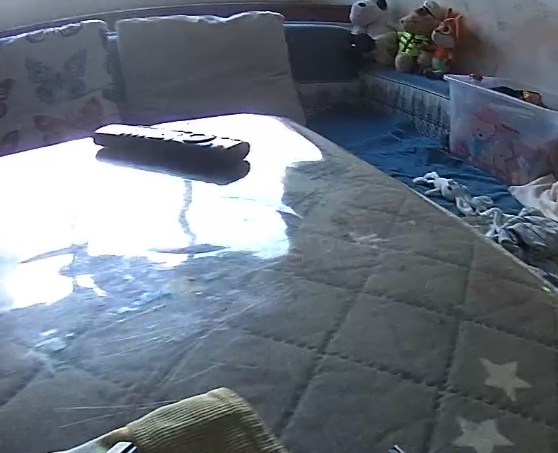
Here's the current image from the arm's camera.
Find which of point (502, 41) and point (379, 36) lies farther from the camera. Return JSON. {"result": "point (379, 36)"}
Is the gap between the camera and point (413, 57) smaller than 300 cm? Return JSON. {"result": true}
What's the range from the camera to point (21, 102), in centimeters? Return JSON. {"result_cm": 150}
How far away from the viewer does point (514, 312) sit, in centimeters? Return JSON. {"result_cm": 24}
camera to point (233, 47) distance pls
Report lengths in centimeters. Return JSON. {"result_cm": 173}
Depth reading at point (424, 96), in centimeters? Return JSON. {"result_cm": 162}
